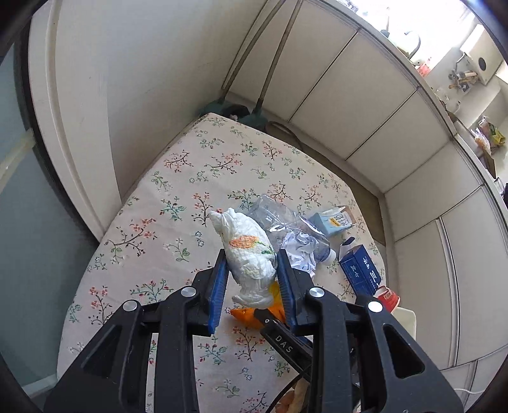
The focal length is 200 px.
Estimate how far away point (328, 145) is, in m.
1.00
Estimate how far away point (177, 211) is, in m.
0.28
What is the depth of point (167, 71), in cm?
35.3
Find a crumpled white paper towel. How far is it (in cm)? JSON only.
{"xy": [248, 250], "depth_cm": 10.8}
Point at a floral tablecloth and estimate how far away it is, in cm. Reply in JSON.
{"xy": [178, 177], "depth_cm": 31.0}
